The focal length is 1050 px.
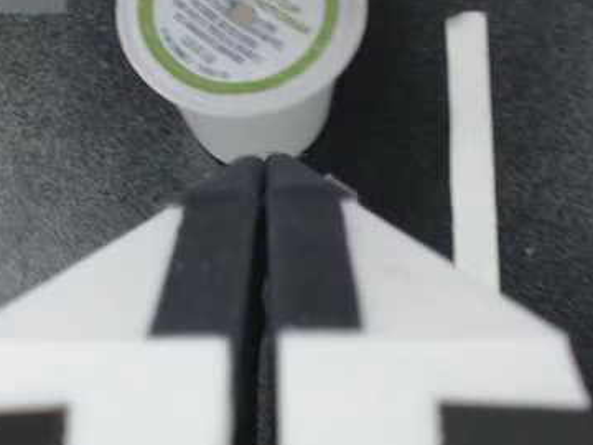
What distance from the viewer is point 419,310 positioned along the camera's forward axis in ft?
0.253

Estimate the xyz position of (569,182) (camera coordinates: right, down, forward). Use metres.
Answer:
(0.062, -0.009, 0.242)

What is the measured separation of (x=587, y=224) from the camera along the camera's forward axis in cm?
23.9

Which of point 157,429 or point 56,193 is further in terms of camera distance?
point 56,193

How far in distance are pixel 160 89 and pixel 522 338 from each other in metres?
0.148

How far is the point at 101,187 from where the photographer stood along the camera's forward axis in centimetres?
24.5

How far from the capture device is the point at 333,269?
84 millimetres

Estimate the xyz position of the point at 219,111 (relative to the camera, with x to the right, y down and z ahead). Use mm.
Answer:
(-15, -22, 208)

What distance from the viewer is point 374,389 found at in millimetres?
67

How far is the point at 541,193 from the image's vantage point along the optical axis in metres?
0.242

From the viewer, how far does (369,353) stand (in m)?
0.071

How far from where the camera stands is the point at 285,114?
8.40 inches

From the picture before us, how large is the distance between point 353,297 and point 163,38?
146 mm

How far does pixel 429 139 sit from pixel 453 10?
3.6 centimetres

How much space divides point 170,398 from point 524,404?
0.87 inches

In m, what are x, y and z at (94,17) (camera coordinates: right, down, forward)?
(-0.051, -0.052, 0.261)

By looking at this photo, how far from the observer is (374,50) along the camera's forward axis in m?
0.256

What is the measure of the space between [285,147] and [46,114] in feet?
0.198

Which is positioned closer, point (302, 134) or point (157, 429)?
point (157, 429)

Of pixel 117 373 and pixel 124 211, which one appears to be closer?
pixel 117 373

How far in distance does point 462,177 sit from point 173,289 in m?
0.169
